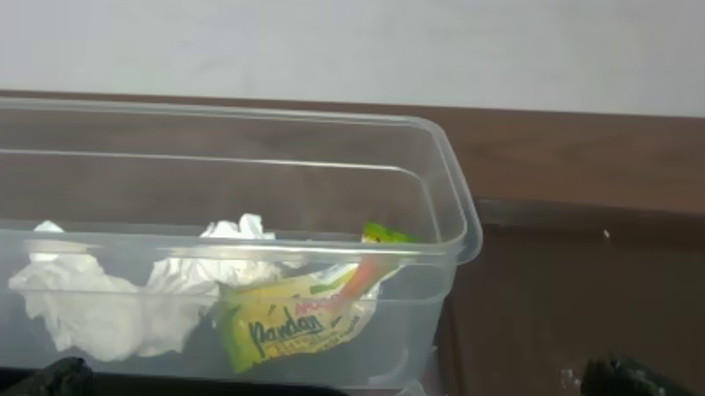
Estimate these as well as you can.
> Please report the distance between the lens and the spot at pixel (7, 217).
The spot at pixel (7, 217) sits about 37.7 cm away.
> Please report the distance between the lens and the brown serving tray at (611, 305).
The brown serving tray at (611, 305) sits about 36.3 cm away.
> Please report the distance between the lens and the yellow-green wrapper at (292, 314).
The yellow-green wrapper at (292, 314) sits about 25.1 cm away.
